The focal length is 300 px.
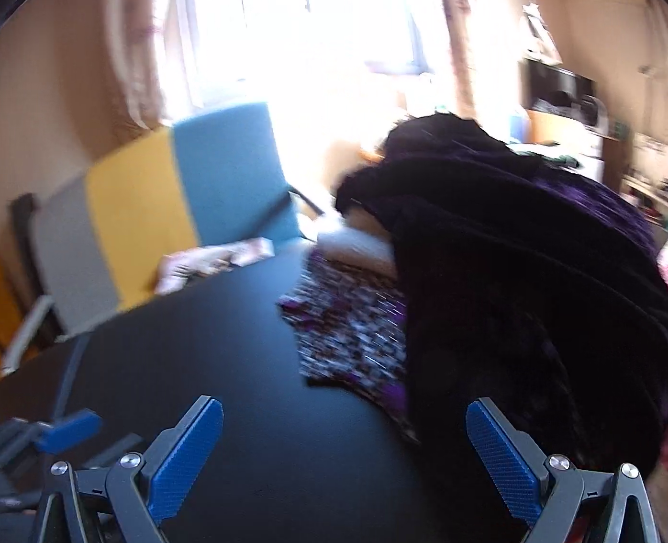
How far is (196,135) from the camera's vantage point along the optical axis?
85.8 cm

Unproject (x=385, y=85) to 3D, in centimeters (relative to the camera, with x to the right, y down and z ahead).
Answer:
(22.8, -86.9, 115.7)

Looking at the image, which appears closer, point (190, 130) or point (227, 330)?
point (227, 330)

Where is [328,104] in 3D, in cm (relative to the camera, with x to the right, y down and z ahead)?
(-3.0, -72.4, 112.7)

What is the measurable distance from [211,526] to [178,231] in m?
0.974

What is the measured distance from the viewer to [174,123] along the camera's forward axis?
81.6cm

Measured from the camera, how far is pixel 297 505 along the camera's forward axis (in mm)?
171

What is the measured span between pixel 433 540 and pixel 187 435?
184 millimetres

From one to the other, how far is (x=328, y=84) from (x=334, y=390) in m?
1.241

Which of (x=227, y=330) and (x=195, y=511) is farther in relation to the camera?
(x=227, y=330)

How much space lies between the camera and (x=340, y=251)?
361 mm

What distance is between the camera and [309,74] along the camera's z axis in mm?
1047

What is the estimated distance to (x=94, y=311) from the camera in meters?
0.792

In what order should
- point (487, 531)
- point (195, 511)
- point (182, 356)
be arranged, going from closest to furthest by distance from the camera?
point (487, 531)
point (195, 511)
point (182, 356)

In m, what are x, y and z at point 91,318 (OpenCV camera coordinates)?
(-0.844, 0.126, 0.757)

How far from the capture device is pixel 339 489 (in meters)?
0.182

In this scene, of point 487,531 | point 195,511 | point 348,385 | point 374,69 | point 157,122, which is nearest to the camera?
point 487,531

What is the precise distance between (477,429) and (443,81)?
1.432 metres

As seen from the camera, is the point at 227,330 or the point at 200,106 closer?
the point at 227,330

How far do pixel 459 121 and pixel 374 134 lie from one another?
917 millimetres

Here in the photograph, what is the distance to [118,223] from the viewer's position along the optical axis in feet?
2.793

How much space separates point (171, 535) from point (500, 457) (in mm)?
256

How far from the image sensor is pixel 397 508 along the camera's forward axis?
16.0 cm
